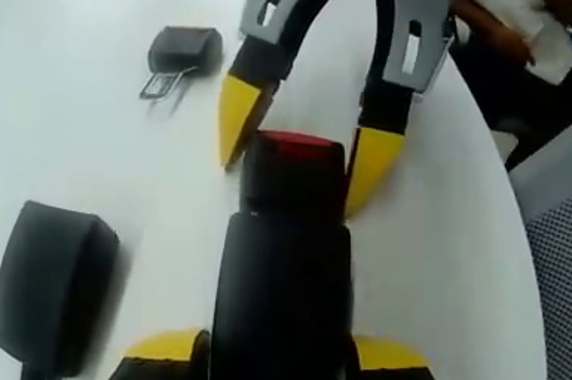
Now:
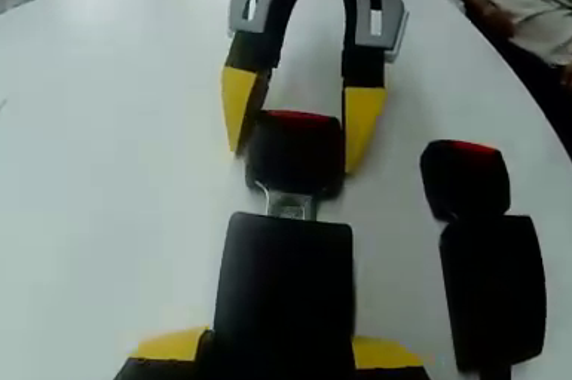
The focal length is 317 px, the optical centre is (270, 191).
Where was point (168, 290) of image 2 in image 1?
[3, 243]
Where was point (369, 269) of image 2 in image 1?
[152, 248]
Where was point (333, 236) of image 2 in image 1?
moved
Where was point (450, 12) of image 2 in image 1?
hidden
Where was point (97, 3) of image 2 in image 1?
out of view
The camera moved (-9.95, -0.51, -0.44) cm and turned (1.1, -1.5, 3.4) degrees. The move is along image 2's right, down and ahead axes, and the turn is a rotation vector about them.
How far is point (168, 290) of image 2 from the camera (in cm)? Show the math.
Same point in image 1: (3, 243)
Lens distortion: too large to triangulate
Depth: about 13.9 cm
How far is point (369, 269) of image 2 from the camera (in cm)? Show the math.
Same point in image 1: (152, 248)
Lens distortion: too large to triangulate
Depth: about 14.8 cm
